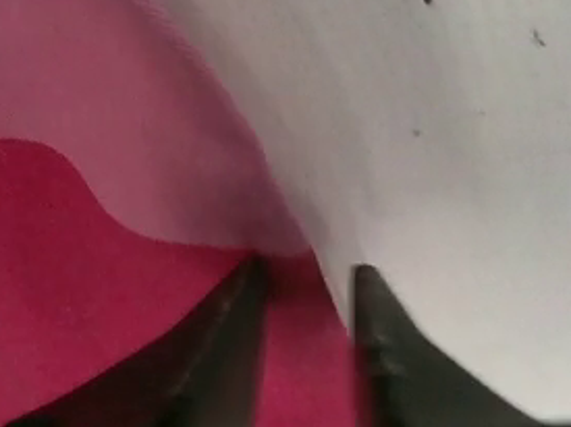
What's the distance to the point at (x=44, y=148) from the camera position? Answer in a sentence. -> The z-distance from the camera to the point at (x=44, y=148) is 145 millimetres.
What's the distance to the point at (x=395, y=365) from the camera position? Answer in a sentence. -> The z-distance from the camera to the point at (x=395, y=365) is 95 millimetres.
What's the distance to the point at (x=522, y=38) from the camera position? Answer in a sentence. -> The z-distance from the camera to the point at (x=522, y=38) is 136 millimetres.
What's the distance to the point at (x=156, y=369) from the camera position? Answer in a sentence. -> The z-distance from the camera to the point at (x=156, y=369) is 95 millimetres.
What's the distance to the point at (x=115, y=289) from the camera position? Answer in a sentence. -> The z-distance from the camera to the point at (x=115, y=289) is 164 millimetres.
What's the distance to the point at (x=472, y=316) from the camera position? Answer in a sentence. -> The z-distance from the camera to the point at (x=472, y=316) is 182 millimetres.
